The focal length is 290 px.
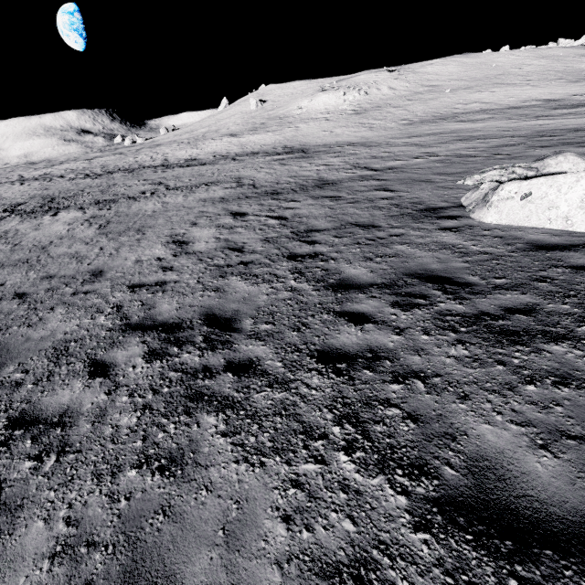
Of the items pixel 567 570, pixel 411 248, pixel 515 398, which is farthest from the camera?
pixel 411 248

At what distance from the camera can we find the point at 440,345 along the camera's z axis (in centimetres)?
382

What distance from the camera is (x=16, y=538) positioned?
251 centimetres

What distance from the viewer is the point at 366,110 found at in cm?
4316

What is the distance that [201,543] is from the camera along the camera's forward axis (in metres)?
2.26

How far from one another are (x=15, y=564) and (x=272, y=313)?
3927mm

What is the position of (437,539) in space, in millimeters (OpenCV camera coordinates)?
(1012, 1727, 2043)

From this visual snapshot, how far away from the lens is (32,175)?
46594mm

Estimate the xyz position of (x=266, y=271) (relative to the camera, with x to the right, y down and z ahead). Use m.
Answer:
(-0.63, -0.52, 7.09)

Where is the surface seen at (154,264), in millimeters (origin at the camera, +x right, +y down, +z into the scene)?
(-4128, -831, 8719)

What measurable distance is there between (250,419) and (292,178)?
16.3 m

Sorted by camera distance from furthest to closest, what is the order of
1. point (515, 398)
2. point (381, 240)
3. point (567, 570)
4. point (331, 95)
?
1. point (331, 95)
2. point (381, 240)
3. point (515, 398)
4. point (567, 570)

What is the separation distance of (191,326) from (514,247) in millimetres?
6780

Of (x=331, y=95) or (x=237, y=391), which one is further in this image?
(x=331, y=95)

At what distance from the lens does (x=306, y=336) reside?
176 inches

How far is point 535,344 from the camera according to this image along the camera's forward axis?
357 centimetres

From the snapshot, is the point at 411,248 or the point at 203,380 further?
the point at 411,248

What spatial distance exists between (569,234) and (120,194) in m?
24.0

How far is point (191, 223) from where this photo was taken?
12.1 metres

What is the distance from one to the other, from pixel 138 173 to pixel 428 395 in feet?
116

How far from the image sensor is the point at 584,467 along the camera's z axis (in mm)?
2287

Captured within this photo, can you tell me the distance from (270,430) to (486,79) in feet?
199

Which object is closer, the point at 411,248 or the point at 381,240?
the point at 411,248
